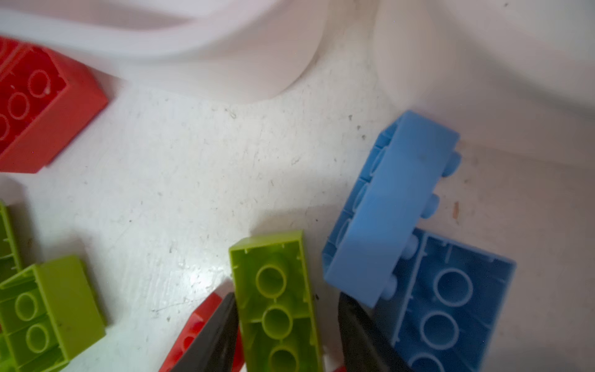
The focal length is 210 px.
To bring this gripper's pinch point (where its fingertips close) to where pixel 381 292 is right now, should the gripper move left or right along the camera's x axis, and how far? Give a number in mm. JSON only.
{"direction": "right", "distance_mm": 35}

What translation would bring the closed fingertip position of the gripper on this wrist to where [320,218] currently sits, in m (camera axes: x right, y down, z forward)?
(0.019, -0.034, 0.012)

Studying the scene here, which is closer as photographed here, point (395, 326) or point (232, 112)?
point (395, 326)

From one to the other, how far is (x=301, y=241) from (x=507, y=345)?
0.340ft

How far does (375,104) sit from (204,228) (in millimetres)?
107

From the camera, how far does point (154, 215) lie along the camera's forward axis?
119 mm

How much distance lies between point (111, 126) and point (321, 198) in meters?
0.128

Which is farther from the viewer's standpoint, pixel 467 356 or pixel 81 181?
pixel 81 181

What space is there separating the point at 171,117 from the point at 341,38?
99 mm

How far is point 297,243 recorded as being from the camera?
0.093 meters

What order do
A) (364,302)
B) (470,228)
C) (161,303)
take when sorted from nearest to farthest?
1. (364,302)
2. (470,228)
3. (161,303)

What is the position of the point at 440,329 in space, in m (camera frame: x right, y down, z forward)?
(0.059, 0.051, 0.079)

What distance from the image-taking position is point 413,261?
79mm

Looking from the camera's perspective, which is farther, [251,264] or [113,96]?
[113,96]

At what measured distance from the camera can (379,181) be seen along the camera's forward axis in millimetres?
76

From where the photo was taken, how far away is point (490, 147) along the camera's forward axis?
3.68 inches

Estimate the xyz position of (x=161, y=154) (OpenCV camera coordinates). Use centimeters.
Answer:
(-7.1, -1.6, 11.9)

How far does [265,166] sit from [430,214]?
0.075 metres

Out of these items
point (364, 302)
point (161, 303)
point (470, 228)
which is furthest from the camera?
point (161, 303)

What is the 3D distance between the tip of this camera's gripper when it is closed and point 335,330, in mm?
33

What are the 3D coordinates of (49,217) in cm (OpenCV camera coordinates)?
(-14.7, 1.9, 13.0)

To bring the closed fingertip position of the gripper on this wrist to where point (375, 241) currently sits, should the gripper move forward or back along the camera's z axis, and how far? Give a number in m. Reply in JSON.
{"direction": "back", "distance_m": 0.019}

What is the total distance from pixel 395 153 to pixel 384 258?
3.5cm

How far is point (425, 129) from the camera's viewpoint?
7.3 cm

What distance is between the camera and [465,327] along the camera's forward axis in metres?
0.079

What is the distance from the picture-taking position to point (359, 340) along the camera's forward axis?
7.2cm

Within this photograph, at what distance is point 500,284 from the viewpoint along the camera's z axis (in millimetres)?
75
